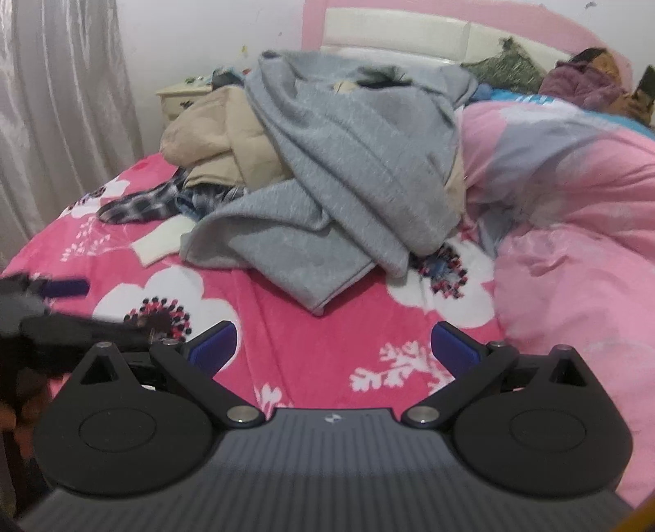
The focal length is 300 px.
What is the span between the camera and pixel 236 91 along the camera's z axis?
38.8cm

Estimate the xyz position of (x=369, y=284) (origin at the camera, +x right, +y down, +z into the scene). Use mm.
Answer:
(52, 30, 445)

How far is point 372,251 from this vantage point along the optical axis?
394 millimetres

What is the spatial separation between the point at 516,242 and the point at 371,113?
0.857 feet

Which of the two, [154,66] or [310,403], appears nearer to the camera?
[310,403]

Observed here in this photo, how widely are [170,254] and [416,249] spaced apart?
395 mm

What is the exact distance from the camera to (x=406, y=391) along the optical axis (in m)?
0.32

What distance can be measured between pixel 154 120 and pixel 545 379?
1.94 meters

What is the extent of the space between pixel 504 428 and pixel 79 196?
67.87 inches

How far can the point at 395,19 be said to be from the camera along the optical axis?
92.8cm

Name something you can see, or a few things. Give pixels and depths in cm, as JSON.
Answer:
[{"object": "pink quilt", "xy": [573, 225], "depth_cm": 28.1}]

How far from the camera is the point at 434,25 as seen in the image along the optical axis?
87.9cm

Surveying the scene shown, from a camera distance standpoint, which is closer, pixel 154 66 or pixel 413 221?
pixel 413 221

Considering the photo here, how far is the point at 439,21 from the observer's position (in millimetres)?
863

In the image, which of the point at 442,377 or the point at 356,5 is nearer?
the point at 442,377

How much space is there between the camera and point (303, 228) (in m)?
0.40

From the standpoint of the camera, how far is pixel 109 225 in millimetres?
477

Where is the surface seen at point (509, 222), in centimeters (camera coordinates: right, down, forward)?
(25.4, -6.0, 38.5)
